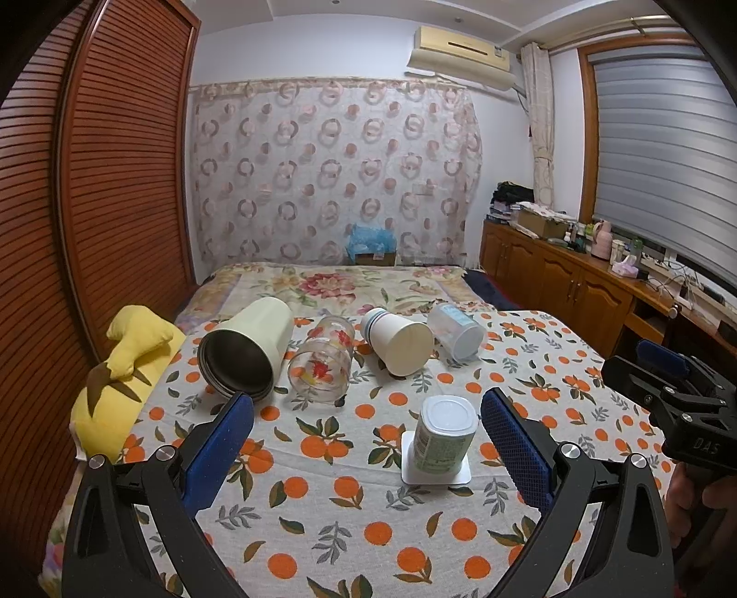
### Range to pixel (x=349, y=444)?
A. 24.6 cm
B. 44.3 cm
A

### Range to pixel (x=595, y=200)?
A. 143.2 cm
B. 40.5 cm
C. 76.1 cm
A

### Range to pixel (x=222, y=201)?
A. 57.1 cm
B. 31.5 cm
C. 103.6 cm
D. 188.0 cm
D

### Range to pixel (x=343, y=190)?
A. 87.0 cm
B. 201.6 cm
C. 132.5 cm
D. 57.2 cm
B

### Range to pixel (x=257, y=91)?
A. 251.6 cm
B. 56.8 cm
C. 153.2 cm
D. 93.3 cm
C

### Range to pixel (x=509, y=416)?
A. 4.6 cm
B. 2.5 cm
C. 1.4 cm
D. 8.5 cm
D

